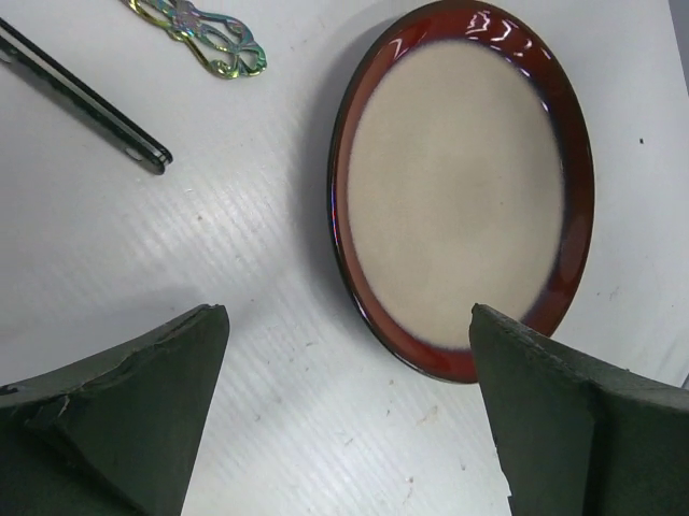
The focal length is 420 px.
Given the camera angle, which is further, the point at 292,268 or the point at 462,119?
the point at 462,119

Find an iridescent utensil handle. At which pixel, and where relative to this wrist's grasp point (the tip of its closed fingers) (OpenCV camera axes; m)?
(205,27), offset (-0.056, -0.112, 0.017)

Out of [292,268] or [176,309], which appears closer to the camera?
[176,309]

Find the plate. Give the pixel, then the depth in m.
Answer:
(463, 183), 0.247 m

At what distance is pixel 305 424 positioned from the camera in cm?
20.4

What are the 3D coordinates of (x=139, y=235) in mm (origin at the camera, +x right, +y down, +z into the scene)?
(-79, -10, 162)

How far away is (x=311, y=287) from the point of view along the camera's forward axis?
20.1 cm

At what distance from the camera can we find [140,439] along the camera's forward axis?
0.296 ft

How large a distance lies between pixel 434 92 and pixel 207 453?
213 mm

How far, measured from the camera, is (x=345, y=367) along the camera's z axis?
214mm

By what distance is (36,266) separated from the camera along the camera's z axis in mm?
145

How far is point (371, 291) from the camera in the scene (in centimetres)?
20.7

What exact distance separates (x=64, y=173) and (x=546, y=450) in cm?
17.0

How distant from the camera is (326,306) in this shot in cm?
20.6

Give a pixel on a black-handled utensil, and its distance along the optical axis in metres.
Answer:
(92, 105), 0.142 metres

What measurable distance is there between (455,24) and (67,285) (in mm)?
216

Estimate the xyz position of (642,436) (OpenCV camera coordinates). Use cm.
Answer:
(4.4, 2.6, 6.1)

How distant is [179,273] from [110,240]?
0.091 ft

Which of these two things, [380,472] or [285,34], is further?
[380,472]

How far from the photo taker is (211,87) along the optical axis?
0.172 m
